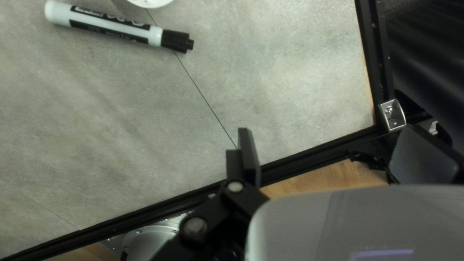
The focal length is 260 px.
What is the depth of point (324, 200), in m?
0.079
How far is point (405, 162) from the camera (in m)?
0.144
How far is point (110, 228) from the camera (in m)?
0.379
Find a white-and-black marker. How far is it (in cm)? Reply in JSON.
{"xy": [70, 15], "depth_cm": 20.0}
